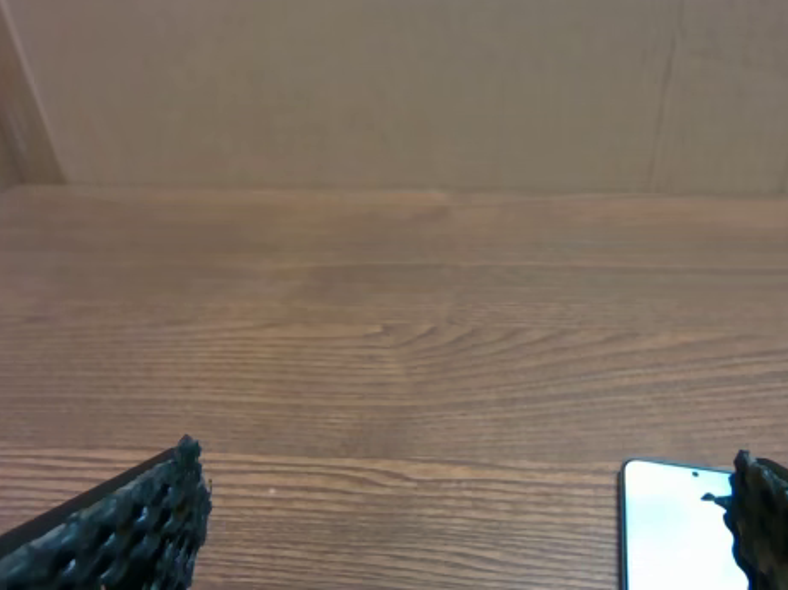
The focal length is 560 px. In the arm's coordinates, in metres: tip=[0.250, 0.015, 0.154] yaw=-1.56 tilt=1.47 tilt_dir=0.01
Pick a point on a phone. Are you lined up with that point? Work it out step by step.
Phone: pixel (674, 532)
Going straight down, the gripper lands: below the image
Error right in the image ≈ 0.097 m
Error up in the image ≈ 0.096 m
Image right, in the arm's axes = (cos(yaw), sin(yaw)) = (cos(-1.56), sin(-1.56)) = (0.011, -1.000)
Image up, in the arm's axes = (-sin(yaw), cos(yaw)) = (1.000, 0.011)
Move = error right × image right + error up × image up = 0.097 × (0.011, -1.000) + 0.096 × (1.000, 0.011) = (0.097, -0.096) m
New position = tip + move = (0.250, 0.015) + (0.097, -0.096) = (0.347, -0.081) m
Length of the move = √(0.097² + (-0.096)²) = 0.136 m
Lined up (within 0.02 m)? 0.136 ≥ 0.02, so no
